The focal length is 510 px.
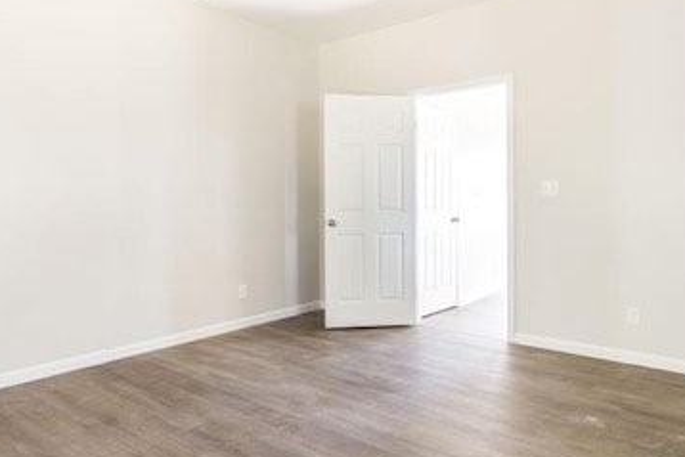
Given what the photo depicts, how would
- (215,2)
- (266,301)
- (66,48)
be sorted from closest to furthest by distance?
(66,48) < (215,2) < (266,301)

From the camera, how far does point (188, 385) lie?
3249 mm

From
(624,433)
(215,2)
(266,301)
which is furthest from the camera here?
(266,301)

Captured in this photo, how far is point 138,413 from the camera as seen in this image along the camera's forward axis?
2811 millimetres

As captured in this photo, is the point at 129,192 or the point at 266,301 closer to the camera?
the point at 129,192

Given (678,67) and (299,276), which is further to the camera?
(299,276)

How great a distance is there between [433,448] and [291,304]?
2.85 m

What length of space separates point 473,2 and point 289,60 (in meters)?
1.83

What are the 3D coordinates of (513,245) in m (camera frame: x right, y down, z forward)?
(1.33, 0.12, 4.11)

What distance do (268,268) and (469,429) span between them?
105 inches

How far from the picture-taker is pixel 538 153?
3.99 metres

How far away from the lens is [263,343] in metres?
4.18

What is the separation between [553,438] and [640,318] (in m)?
1.50

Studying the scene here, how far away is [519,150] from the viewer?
4060 mm

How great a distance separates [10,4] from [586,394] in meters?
4.26

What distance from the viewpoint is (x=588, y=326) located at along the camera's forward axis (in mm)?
3835

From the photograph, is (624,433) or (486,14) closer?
(624,433)

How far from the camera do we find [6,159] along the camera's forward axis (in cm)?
311

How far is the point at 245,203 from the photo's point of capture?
467cm

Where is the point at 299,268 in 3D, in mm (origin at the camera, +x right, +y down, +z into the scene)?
(-456, 397, 5225)

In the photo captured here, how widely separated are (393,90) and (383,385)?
2.77 meters

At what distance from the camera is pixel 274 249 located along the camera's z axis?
494cm

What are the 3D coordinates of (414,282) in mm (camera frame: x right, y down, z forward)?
(641, 478, 4757)
